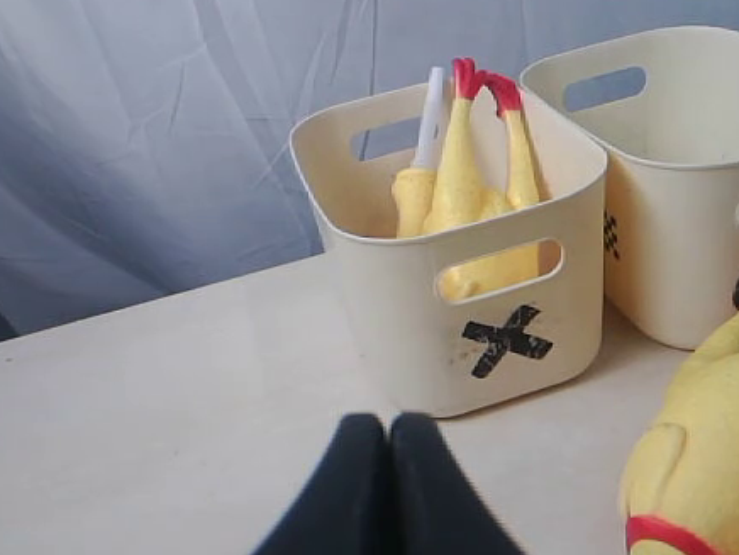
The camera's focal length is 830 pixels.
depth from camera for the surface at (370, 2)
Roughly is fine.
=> 0.80 m
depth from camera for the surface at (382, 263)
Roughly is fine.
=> 0.47 m
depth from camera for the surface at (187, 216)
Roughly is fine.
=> 0.91 m
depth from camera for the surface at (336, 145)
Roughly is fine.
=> 0.67 m
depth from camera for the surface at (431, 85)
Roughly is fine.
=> 0.67 m
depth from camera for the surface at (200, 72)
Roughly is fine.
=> 0.81 m
